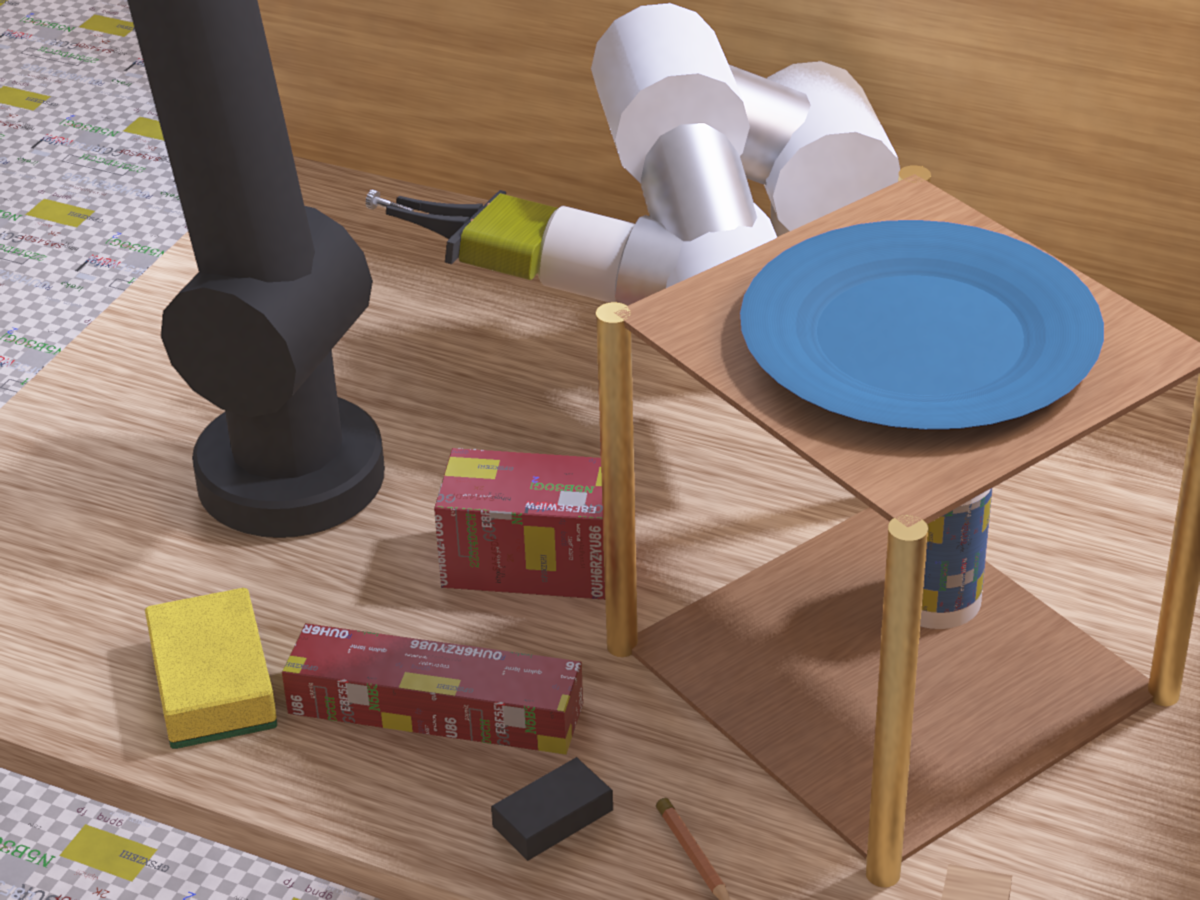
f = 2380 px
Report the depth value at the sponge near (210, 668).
Roughly 1.59 m
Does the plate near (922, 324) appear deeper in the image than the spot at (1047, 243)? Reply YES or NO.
NO
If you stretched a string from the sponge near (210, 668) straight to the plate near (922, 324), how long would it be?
Roughly 0.53 m
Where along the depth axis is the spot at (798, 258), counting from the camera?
Roughly 1.48 m
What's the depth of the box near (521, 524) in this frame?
Roughly 1.65 m
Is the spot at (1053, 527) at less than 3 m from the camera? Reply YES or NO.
YES
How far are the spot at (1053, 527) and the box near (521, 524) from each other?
Roughly 0.39 m
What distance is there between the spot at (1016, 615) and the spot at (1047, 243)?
Roughly 0.37 m
